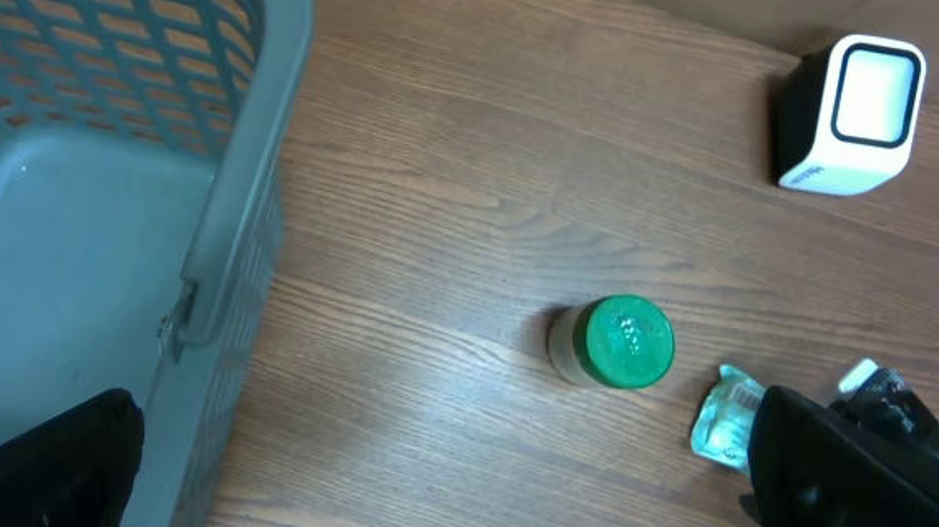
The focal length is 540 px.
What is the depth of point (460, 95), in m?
0.503
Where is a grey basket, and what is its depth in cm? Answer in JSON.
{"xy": [103, 52], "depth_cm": 30.7}
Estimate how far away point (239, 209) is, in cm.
17.2
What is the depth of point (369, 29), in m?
0.510
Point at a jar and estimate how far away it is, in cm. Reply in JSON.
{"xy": [613, 342], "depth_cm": 37.3}
